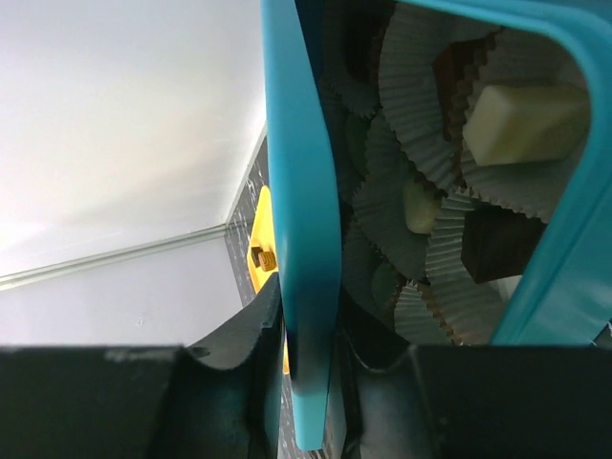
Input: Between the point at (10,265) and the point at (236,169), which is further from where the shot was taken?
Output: point at (10,265)
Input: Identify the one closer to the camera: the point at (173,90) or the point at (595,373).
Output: point at (595,373)
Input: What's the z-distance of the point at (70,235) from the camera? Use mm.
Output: 742
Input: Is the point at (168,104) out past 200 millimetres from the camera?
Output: Yes.
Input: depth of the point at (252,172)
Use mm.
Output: 564
